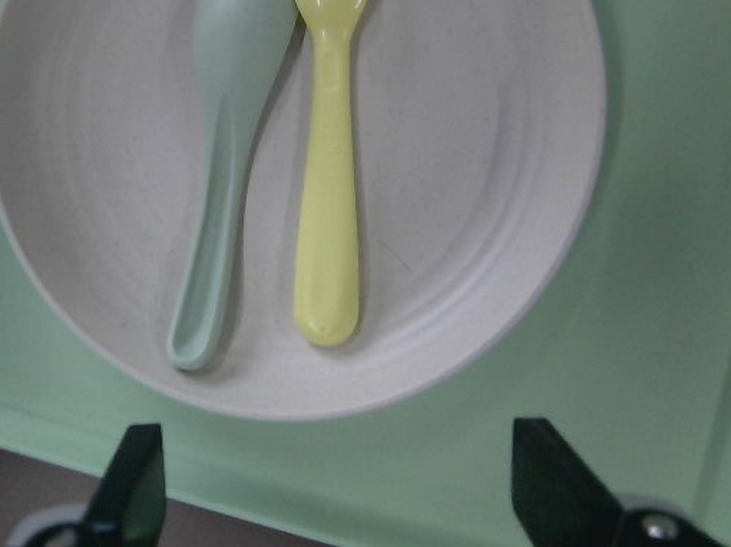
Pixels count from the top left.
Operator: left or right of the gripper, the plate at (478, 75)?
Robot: Right.
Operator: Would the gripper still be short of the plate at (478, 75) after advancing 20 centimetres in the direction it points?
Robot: No.
